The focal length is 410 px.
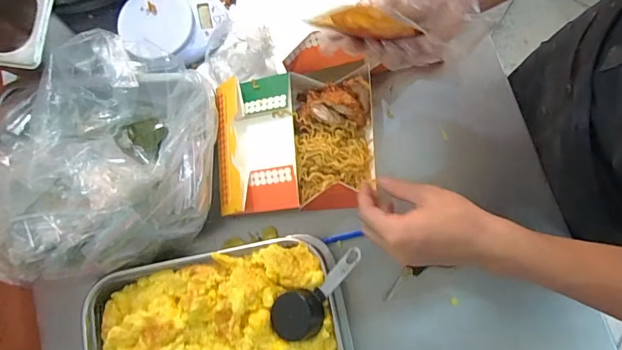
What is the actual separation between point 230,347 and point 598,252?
1.227 feet

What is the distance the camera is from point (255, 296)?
1.536ft

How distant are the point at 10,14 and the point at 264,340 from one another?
0.564m

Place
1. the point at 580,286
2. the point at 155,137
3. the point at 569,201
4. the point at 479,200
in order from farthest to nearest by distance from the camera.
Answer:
1. the point at 155,137
2. the point at 479,200
3. the point at 569,201
4. the point at 580,286

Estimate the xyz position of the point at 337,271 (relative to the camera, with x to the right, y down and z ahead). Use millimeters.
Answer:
(31, 112, 469)

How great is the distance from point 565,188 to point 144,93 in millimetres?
544

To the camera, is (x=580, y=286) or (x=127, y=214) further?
(x=127, y=214)

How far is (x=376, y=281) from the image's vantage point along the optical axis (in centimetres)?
53.3

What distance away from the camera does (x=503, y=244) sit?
340 millimetres

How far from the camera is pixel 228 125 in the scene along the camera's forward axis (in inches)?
20.93

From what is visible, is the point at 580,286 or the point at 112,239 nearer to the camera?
the point at 580,286

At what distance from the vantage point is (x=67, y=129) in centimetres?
53.2

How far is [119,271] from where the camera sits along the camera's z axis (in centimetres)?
49.2

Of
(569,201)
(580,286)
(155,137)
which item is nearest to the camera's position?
(580,286)

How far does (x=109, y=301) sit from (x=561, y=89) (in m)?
0.587

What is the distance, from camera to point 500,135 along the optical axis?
536 millimetres

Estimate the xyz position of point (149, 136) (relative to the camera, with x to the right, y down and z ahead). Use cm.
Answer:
(-22.2, -5.3, 57.1)

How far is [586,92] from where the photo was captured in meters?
0.392

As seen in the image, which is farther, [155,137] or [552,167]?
[155,137]

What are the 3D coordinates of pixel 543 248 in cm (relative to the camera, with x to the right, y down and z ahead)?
(19.1, 6.1, 33.2)

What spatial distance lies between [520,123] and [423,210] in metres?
0.261

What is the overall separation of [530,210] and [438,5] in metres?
0.273

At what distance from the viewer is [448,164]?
0.538 meters
